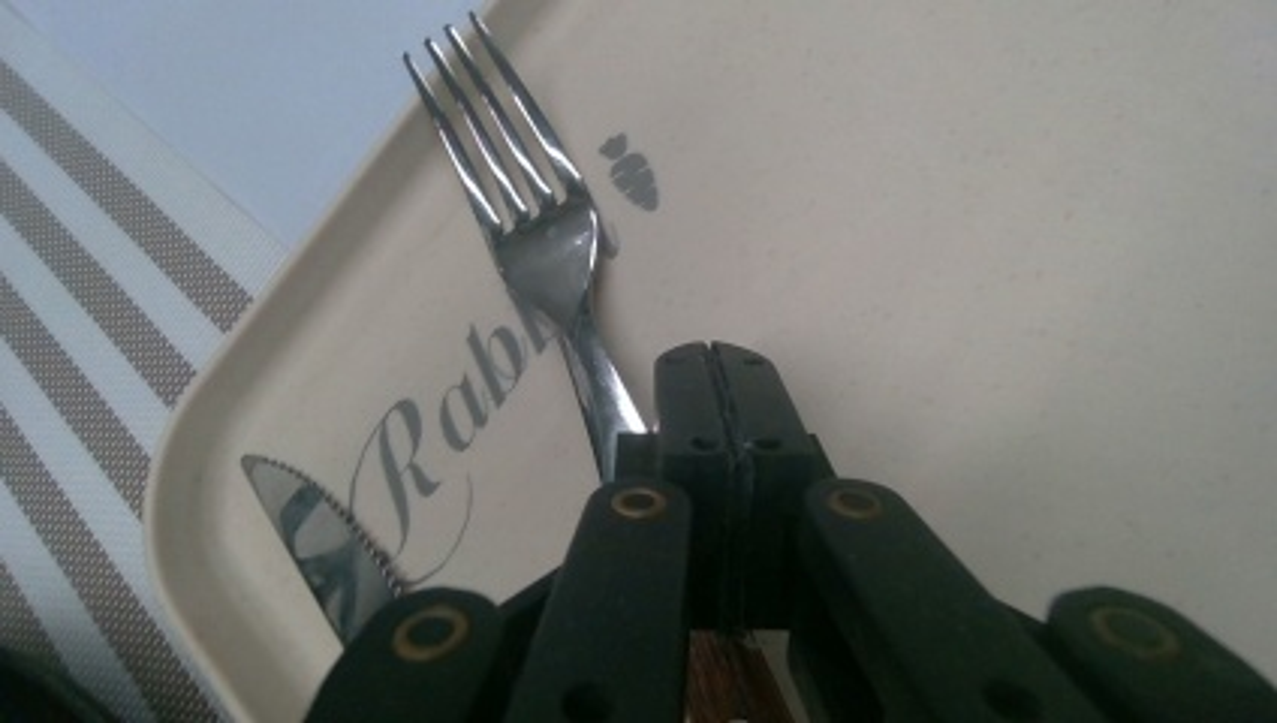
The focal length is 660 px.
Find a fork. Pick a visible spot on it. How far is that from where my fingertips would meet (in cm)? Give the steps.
Where the fingertips would meet: pixel (695, 405), depth ≈ 11.4 cm
Fork: pixel (543, 239), depth ≈ 13.7 cm
Forward = object depth - fingertip depth = 13.7 - 11.4 = 2.3 cm
Right of the fingertips ≈ -3.0 cm
Down from the fingertips ≈ -3.3 cm
Distance = √(forward² + right² + down²) = √(2.3² + (-3.0)² + (-3.3)²) = 5.0 cm
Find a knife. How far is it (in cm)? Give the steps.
Pixel: (338, 558)
Edge pixels: (291, 553), (350, 517)
Apparent size = √((350 - 291)² + (553 - 517)²) = 69 px
Physical size ≈ 1.5 cm
Depth = focal length × physical size / apparent size = 660 × 1.5 / 69 = 14.3 cm
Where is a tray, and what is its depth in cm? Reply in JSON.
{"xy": [932, 197], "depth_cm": 11.8}
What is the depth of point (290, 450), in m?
0.143
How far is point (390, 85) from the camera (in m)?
0.165
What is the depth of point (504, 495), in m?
0.127
